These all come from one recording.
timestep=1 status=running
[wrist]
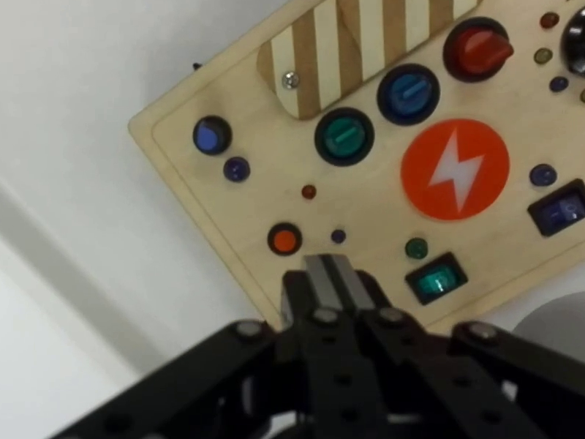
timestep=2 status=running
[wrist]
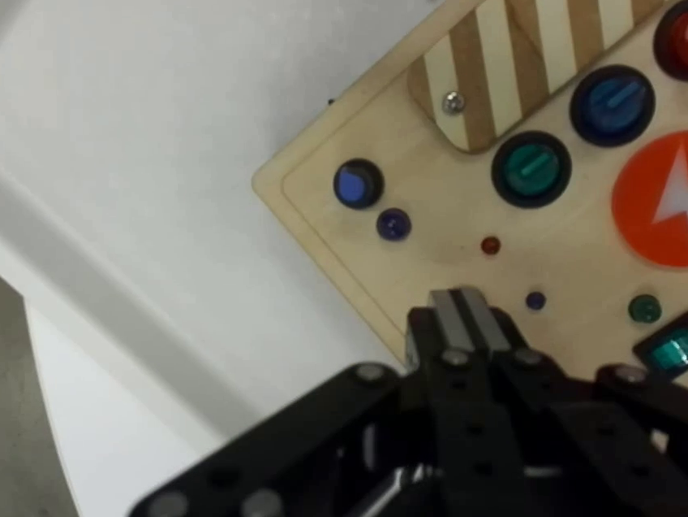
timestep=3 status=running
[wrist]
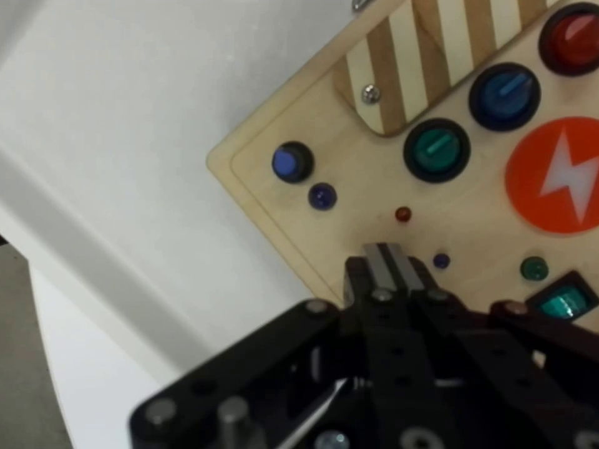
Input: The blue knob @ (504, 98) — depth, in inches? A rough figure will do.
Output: It's roughly 6 inches from the lens.
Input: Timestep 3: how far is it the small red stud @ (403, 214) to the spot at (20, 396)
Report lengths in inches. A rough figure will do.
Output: ~53 inches
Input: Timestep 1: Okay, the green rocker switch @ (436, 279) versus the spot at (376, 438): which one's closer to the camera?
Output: That would be the spot at (376, 438).
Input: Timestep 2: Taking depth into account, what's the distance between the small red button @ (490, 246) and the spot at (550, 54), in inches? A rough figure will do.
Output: ~2 inches
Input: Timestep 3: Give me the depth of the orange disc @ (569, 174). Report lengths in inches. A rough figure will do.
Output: Depth: 6 inches.
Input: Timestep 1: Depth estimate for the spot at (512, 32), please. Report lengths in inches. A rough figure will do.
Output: Close to 8 inches.
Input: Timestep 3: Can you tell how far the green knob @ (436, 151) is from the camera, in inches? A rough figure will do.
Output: Depth: 6 inches.
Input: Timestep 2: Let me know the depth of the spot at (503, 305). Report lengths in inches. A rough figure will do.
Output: Close to 7 inches.
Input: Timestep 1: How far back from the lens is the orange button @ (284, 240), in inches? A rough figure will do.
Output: It's roughly 8 inches from the lens.
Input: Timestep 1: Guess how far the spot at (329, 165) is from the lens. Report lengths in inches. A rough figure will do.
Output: Around 8 inches.
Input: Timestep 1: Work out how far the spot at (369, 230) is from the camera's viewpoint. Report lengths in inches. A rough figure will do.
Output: Looks like 8 inches.
